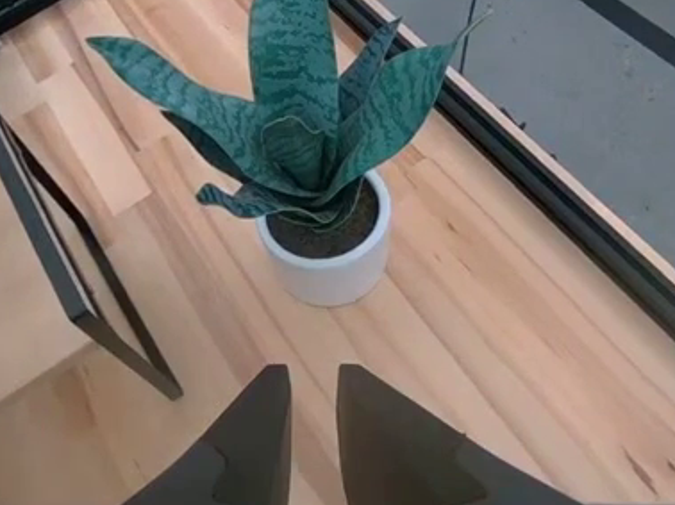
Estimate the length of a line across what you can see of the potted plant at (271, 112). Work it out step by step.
Actual size ≈ 16.5 cm
Endpoints: (87, 41), (389, 158)
Apparent size = sqrt((389 - 87)^2 + (158 - 41)^2) = 324 px
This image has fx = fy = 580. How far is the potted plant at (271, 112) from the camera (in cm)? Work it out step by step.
Distance = focal length * actual size / apparent size = 580 * 16.5 / 324 = 29.5 cm
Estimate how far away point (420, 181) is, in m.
0.49
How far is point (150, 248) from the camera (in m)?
0.52
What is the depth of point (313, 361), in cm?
44.9
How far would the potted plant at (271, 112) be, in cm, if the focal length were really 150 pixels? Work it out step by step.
Distance = focal length * actual size / apparent size = 150 * 16.5 / 324 = 7.6 cm
